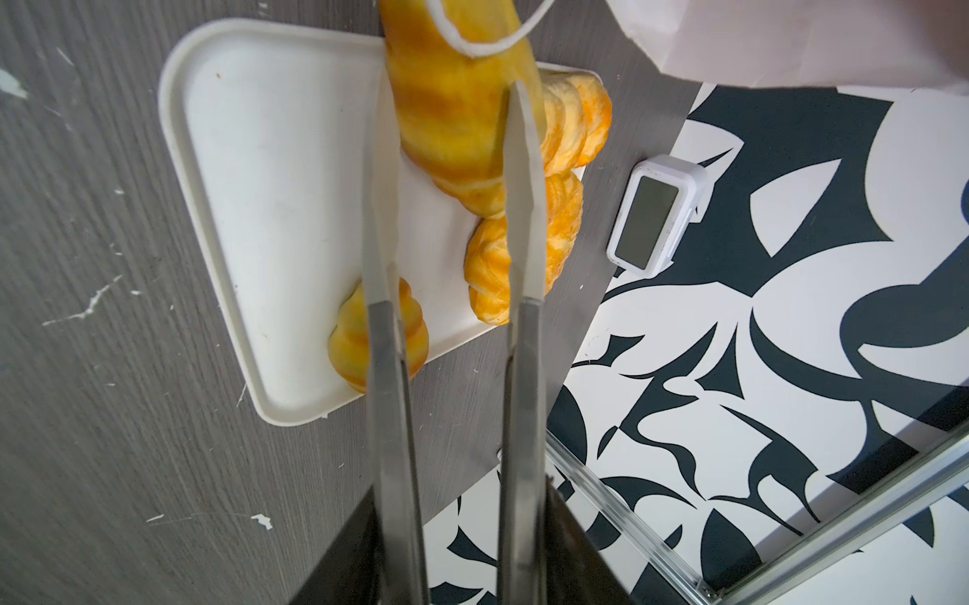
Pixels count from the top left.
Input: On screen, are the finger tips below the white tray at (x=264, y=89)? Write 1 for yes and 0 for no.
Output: 1
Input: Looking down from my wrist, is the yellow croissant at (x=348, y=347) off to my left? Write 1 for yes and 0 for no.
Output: 1
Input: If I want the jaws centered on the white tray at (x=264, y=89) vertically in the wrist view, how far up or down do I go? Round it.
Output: 4 in up
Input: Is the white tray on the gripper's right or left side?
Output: left
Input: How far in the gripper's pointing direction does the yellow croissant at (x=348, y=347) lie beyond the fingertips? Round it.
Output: 5 in
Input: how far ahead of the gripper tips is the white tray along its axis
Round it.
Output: 4 in
